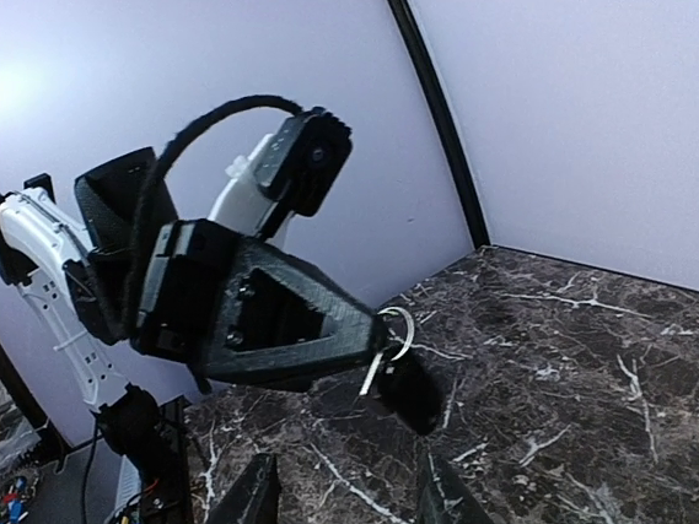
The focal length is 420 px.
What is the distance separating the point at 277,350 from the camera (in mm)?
162

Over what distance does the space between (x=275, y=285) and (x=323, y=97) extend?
662mm

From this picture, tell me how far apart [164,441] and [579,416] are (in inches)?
23.59

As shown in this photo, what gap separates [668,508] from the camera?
0.237 metres

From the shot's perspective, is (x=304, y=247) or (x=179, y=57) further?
(x=304, y=247)

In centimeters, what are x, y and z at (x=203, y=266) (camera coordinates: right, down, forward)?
(-6.4, 0.2, 17.8)

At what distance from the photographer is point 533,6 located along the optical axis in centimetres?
52.6

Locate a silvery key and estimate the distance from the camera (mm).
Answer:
[374,371], 141 mm

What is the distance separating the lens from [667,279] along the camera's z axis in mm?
521

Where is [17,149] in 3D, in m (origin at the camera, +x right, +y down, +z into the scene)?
(-0.576, -0.195, 0.556)

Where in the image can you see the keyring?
(396, 328)

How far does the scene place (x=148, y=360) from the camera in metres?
0.720

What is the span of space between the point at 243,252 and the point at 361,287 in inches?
26.68

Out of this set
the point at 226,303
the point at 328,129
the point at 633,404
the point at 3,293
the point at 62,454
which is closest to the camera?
the point at 226,303

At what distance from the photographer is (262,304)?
183 millimetres

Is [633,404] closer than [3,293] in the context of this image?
Yes

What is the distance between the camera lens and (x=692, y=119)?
1.277 ft

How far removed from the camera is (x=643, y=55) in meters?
0.412

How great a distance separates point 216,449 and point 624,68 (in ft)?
2.592
